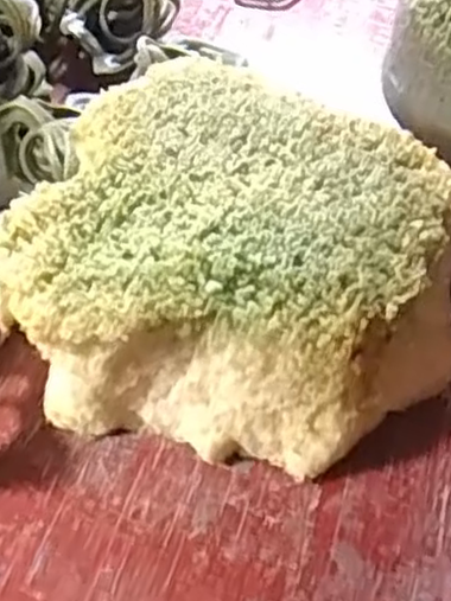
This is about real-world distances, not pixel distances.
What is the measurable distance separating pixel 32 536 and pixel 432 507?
0.310ft

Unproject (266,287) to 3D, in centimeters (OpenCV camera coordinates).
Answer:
(1.0, -0.3, 19.2)

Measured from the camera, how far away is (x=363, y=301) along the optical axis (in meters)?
0.189

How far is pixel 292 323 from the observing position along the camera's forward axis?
0.187 meters

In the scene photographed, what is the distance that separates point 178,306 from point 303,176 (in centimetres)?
4.9

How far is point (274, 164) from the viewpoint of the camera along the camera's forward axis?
21.3 cm

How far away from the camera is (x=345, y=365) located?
186mm

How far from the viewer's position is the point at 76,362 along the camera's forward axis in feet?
0.649

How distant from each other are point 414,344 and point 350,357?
23 millimetres

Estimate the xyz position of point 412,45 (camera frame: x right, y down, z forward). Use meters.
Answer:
(0.060, -0.082, 0.256)

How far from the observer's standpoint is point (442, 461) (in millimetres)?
209

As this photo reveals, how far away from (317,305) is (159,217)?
0.047 metres

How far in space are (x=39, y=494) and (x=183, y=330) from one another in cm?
5.7

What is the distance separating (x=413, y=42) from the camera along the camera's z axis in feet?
0.835

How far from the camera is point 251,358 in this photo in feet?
0.632

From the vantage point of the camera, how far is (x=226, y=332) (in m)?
0.193

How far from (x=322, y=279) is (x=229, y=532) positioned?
64 mm

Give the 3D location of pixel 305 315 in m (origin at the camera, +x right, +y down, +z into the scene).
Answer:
(0.018, 0.003, 0.187)
